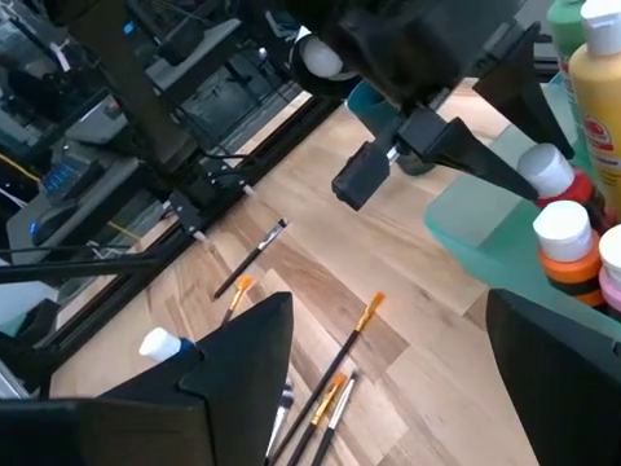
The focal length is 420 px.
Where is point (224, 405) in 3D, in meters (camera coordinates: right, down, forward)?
(-0.013, 0.026, 0.065)

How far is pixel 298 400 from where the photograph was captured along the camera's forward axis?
365 mm

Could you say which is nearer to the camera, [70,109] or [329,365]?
[329,365]

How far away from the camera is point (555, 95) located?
34.1cm

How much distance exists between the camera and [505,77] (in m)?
0.224

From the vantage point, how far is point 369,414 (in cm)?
31.4

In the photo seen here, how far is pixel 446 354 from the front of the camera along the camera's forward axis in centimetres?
30.8

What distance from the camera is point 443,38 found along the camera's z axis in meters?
0.177

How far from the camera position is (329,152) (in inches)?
25.13

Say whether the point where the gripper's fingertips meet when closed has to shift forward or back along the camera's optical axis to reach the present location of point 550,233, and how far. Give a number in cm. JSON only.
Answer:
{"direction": "forward", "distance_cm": 9.8}

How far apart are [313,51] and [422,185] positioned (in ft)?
0.888

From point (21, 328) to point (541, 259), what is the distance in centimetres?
370.3

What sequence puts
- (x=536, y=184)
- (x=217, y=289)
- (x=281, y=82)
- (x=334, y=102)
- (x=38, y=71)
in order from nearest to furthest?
(x=536, y=184) → (x=217, y=289) → (x=334, y=102) → (x=38, y=71) → (x=281, y=82)

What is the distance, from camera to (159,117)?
0.577m

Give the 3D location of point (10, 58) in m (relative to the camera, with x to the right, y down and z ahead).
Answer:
(-2.037, -1.192, 3.083)

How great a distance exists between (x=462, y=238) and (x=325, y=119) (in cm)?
44.7

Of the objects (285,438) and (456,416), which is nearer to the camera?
(456,416)

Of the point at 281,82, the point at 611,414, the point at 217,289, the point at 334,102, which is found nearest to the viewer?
the point at 611,414

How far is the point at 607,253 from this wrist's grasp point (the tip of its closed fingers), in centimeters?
13.5

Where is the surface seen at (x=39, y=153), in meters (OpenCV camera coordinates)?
(-1.912, -0.566, 3.179)

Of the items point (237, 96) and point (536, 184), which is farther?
point (237, 96)

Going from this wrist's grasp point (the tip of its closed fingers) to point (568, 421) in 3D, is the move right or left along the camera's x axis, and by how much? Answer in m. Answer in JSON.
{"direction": "right", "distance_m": 0.022}

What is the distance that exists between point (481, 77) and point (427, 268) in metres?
0.184

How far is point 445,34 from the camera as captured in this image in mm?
176

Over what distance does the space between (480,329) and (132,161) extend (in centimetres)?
95.7

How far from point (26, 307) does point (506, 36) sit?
3807mm

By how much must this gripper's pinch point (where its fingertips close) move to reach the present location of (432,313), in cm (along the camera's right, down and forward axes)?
(7.9, 4.9, 23.2)
